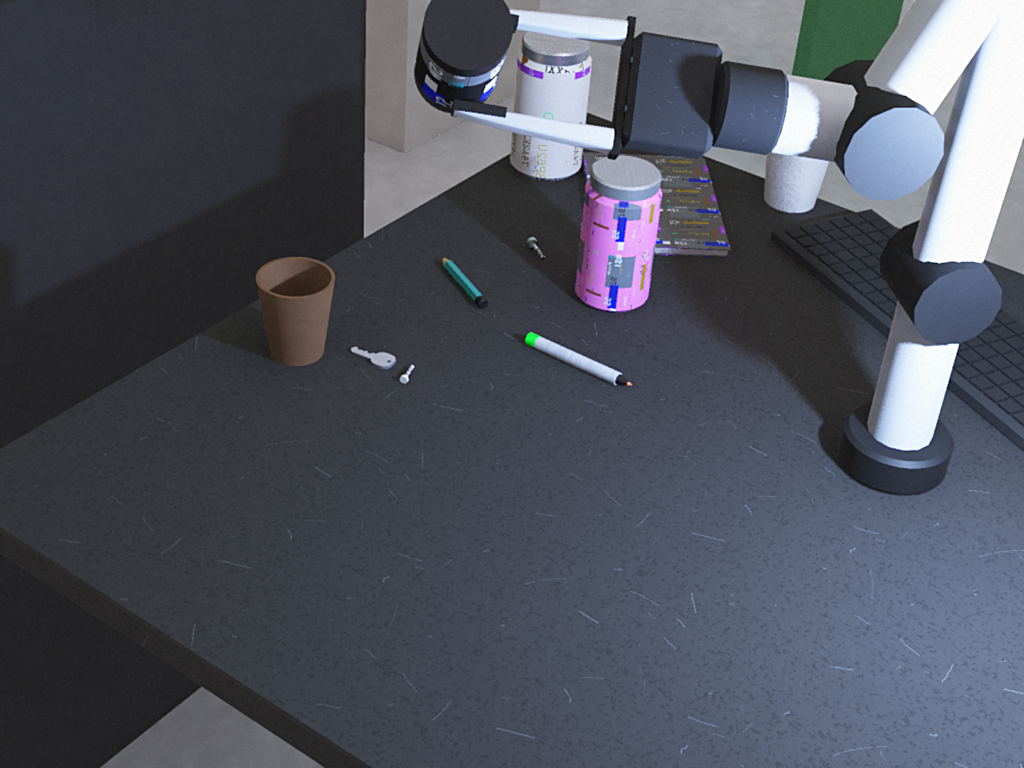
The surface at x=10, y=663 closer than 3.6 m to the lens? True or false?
True
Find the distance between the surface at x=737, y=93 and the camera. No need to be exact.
1.0 m
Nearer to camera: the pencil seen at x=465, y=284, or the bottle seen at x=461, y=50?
The bottle
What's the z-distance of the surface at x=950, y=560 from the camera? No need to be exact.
1.2 m
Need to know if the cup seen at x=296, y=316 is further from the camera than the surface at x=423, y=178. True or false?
False
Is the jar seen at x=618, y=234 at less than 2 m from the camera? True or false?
True
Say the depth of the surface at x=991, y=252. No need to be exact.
3.5 m
